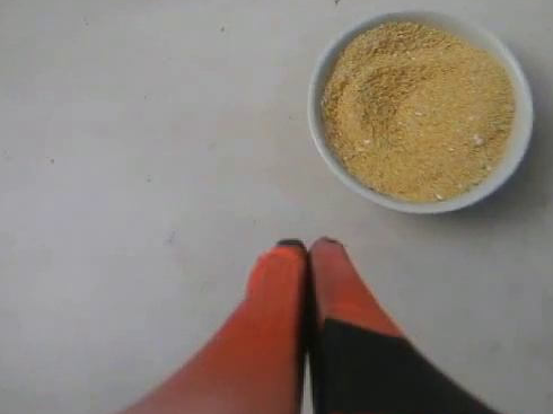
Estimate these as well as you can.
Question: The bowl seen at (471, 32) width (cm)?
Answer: 12.7 centimeters

